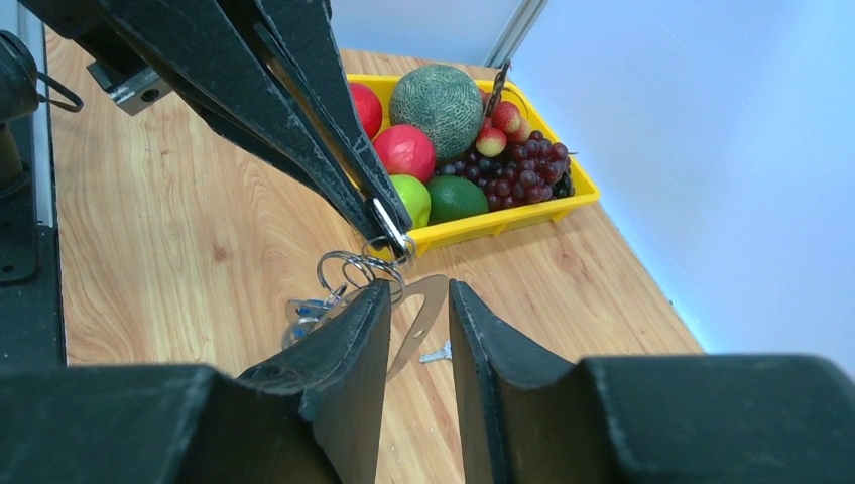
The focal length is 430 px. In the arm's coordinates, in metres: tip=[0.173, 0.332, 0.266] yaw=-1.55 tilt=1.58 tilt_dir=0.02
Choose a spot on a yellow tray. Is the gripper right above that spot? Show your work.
Yellow tray: pixel (444, 234)
Spot straight below the gripper: (279, 458)
Gap right in the picture: about 0.111 m
Gap up in the picture: about 0.211 m
Picture right, in the arm's axes = (cos(yaw), sin(yaw)) = (cos(-1.55), sin(-1.55)) = (0.021, -1.000)
Picture up, in the arm's axes = (-sin(yaw), cos(yaw)) = (1.000, 0.021)
Move = gap right * picture right + gap up * picture up = 0.111 * (0.021, -1.000) + 0.211 * (1.000, 0.021) = (0.213, -0.107) m
New position = tip + move = (0.173, 0.332) + (0.213, -0.107) = (0.386, 0.225) m
Distance to move = sqrt(0.213^2 + (-0.107)^2) = 0.238 m
Lined up (within 0.02 m)? 0.238 >= 0.02, so no
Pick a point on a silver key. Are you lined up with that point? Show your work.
Silver key: pixel (429, 357)
Spot straight below the gripper: (279, 458)
Gap right in the picture: about 0.122 m
Gap up in the picture: about 0.103 m
Picture right, in the arm's axes = (cos(yaw), sin(yaw)) = (cos(-1.55), sin(-1.55)) = (0.021, -1.000)
Picture up, in the arm's axes = (-sin(yaw), cos(yaw)) = (1.000, 0.021)
Move = gap right * picture right + gap up * picture up = 0.122 * (0.021, -1.000) + 0.103 * (1.000, 0.021) = (0.106, -0.120) m
New position = tip + move = (0.173, 0.332) + (0.106, -0.120) = (0.279, 0.212) m
Distance to move = sqrt(0.106^2 + (-0.120)^2) = 0.160 m
Lined up (within 0.02 m)? 0.160 >= 0.02, so no
